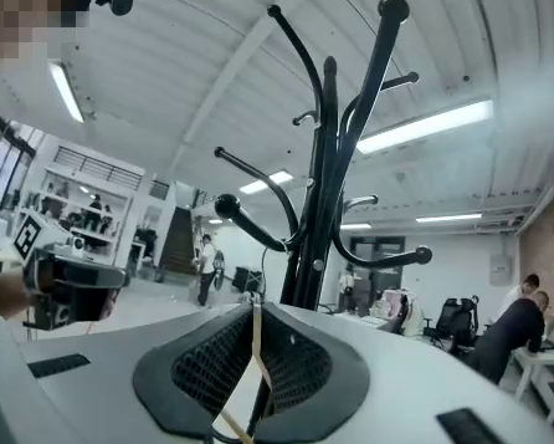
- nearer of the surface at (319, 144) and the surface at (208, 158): the surface at (319, 144)
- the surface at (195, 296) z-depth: 4.21 metres
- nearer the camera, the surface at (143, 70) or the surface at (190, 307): the surface at (143, 70)
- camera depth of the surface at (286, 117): 1.97 metres
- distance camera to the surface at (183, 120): 2.21 metres
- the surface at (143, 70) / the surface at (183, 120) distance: 0.88 metres
